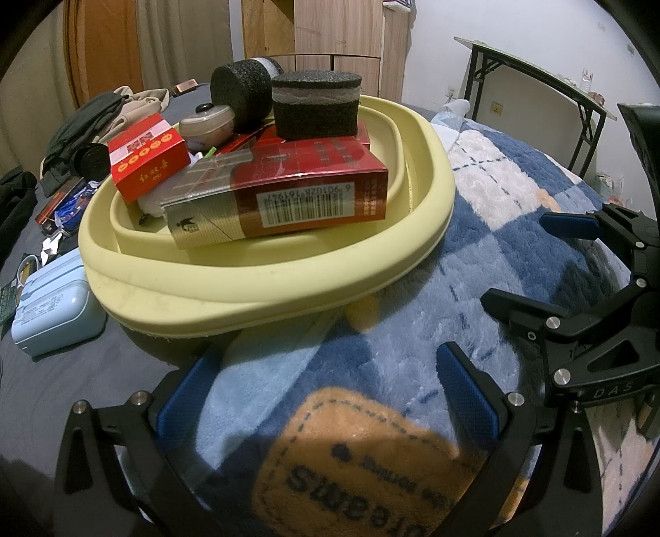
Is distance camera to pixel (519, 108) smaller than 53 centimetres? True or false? false
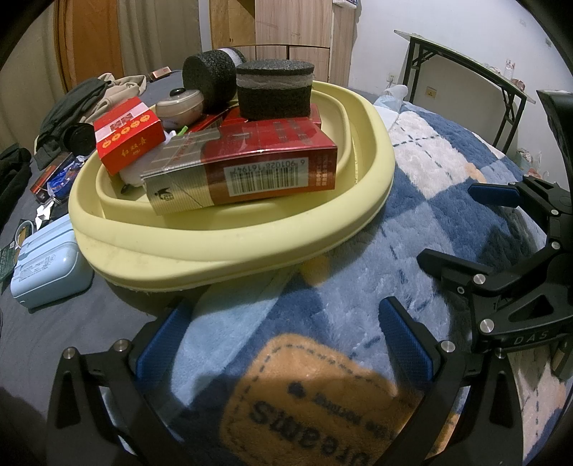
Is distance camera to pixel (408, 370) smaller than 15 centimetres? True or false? true
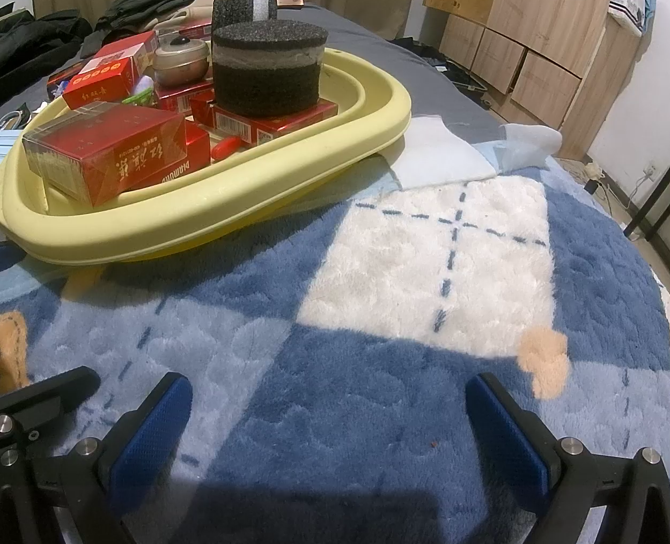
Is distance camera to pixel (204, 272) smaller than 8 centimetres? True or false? false
